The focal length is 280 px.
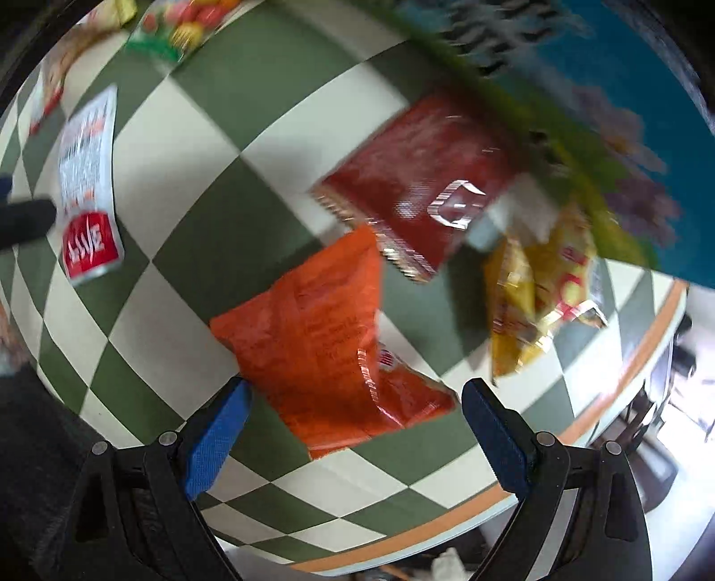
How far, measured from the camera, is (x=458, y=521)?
0.198 m

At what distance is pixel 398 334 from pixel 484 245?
0.058 metres

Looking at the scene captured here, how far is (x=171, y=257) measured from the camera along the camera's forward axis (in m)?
0.108

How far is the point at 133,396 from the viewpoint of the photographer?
0.131m

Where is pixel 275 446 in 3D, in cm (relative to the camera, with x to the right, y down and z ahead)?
(-4.9, 8.6, 14.6)

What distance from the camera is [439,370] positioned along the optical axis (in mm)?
135

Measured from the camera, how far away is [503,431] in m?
0.074

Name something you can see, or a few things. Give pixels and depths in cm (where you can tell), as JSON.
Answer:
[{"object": "dark red packet", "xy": [425, 178], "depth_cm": 10.4}, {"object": "orange packet", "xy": [322, 344]}, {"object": "yellow packet", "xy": [541, 299], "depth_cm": 10.1}]

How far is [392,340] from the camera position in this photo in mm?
128

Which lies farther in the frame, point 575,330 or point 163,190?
point 575,330

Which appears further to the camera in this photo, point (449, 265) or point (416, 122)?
point (449, 265)

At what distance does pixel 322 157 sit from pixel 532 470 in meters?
0.131

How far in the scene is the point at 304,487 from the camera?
6.34 inches

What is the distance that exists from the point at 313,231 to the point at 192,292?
6.5 cm

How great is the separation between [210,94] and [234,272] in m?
0.086

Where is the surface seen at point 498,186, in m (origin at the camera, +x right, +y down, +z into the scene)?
(0.064, -0.052, 0.106)

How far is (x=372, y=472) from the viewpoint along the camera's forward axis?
15.8 cm

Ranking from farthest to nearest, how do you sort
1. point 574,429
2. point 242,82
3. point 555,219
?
point 574,429, point 555,219, point 242,82
